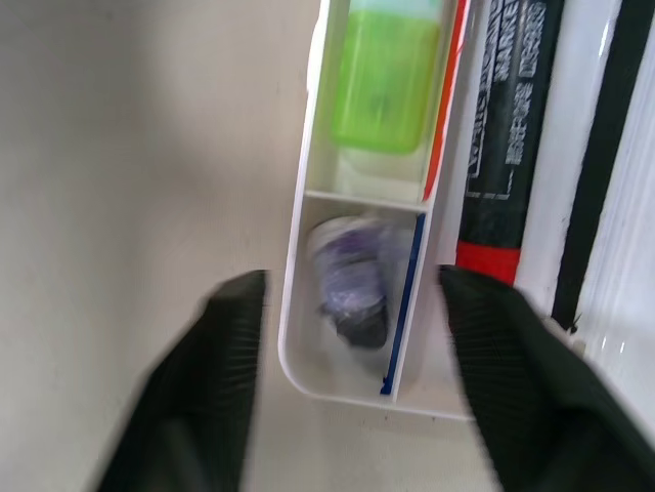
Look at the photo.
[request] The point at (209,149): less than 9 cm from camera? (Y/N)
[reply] N
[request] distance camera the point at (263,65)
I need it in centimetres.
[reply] 13.0 cm.
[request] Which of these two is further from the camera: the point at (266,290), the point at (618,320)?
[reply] Probably the point at (618,320).
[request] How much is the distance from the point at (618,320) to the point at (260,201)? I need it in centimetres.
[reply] About 11.9 cm.
